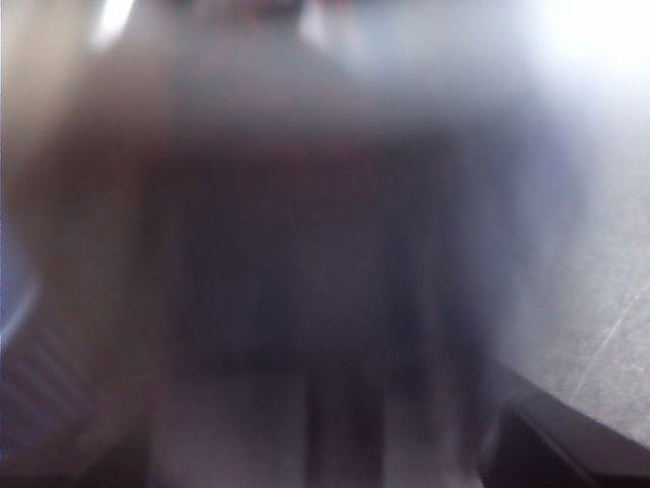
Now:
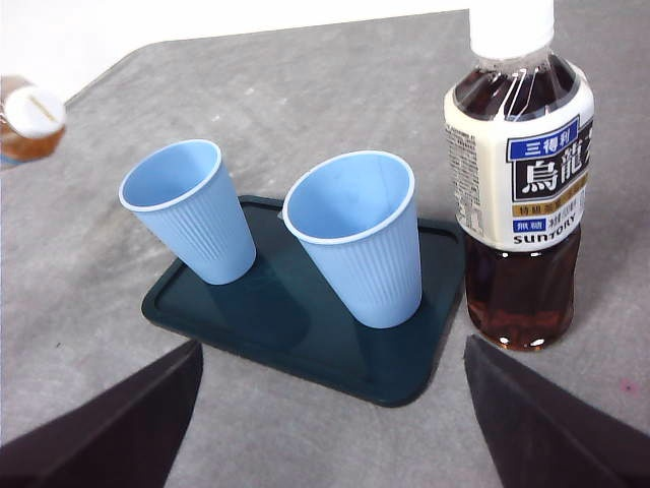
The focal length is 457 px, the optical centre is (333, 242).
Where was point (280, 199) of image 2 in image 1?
out of view
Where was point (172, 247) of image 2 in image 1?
out of view
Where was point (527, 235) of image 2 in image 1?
out of view
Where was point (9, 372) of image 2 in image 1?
out of view
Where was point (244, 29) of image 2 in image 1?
out of view
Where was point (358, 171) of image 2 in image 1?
out of view
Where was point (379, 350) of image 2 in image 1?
out of view
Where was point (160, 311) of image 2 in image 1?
out of view
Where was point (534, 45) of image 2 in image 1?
out of view
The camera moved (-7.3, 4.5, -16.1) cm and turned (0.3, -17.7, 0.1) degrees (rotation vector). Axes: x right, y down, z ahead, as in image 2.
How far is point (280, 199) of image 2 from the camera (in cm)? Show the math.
Same point in image 1: out of view, so can't triangulate
Depth by eye: about 46.9 cm
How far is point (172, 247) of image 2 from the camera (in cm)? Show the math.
Same point in image 1: out of view, so can't triangulate
Depth by eye: about 36.9 cm
